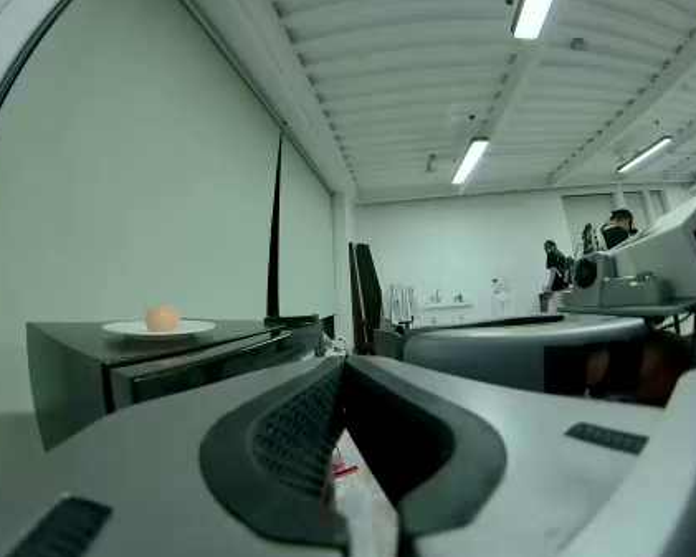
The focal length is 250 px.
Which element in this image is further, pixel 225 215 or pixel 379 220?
pixel 379 220

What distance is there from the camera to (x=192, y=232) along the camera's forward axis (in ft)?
3.50

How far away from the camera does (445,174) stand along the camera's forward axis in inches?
154.38

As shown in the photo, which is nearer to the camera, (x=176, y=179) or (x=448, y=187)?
(x=176, y=179)

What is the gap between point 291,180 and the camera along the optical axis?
2214mm

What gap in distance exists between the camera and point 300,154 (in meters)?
2.43

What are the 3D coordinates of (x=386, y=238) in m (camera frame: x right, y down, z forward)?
(0.693, -0.712, 4.476)

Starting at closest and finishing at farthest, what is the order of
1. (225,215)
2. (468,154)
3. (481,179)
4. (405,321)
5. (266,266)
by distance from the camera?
1. (225,215)
2. (266,266)
3. (468,154)
4. (405,321)
5. (481,179)

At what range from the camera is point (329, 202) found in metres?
3.57

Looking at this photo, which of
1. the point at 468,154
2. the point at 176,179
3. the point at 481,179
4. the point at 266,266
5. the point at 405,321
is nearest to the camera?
the point at 176,179

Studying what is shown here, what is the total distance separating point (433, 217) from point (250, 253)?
12.122 ft

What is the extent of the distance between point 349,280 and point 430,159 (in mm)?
2205

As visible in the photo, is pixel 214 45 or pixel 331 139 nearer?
pixel 214 45

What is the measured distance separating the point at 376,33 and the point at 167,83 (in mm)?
1533

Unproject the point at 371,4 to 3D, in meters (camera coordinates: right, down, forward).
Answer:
(0.169, -1.821, 1.076)

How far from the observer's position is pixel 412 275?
4357 mm

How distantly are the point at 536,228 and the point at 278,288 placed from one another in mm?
4707

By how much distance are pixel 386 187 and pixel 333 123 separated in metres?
2.17

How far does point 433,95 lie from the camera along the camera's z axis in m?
2.04

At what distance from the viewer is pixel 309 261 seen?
267.1cm

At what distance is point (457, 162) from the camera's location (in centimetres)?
348.3

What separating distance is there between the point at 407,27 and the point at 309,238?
217.8cm

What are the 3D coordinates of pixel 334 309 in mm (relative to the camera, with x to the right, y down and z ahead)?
(-188, 452, 3600)
